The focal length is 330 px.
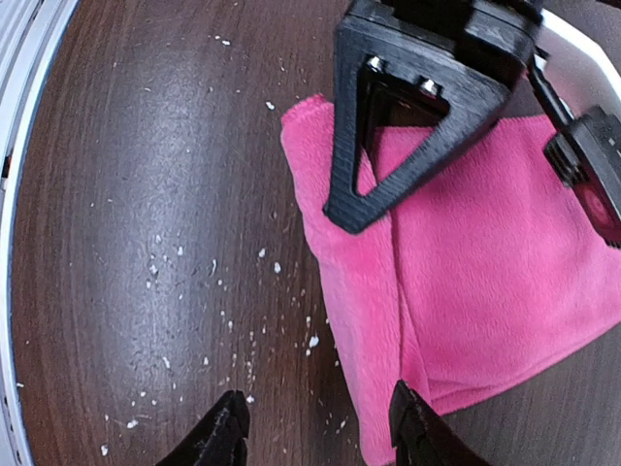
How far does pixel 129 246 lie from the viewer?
0.487ft

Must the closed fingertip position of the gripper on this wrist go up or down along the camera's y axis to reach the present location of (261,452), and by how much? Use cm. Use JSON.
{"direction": "down", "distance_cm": 6.2}

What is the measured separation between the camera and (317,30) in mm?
170

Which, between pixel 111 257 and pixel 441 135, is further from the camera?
pixel 111 257

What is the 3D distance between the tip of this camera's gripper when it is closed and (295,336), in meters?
0.06

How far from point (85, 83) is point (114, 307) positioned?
0.13m

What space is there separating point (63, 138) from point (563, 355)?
13.16 inches

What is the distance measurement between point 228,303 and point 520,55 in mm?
151

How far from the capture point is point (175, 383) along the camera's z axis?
144 millimetres

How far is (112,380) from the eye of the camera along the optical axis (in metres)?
0.14

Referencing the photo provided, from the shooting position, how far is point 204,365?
0.482 feet

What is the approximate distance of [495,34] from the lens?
0.225ft

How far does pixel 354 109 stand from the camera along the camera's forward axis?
0.375ft

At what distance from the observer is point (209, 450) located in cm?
6.1

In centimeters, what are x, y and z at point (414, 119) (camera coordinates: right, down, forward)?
(5.4, -6.0, 16.5)

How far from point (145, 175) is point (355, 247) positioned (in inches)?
4.39

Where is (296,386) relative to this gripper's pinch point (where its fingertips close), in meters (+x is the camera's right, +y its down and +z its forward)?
(-0.011, 0.023, 0.059)

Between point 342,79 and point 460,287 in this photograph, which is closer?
point 342,79

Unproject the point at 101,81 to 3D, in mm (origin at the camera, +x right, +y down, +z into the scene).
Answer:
(-128, -90, 154)

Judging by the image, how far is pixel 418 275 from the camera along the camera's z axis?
0.480ft

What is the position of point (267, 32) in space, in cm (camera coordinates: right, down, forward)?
(-2.8, -11.5, 16.6)

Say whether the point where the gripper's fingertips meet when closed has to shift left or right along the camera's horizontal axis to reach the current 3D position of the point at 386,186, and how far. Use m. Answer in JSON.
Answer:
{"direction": "right", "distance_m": 0.024}

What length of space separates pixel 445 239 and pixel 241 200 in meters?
0.10

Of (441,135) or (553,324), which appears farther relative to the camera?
(553,324)

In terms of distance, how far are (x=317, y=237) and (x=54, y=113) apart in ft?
0.59
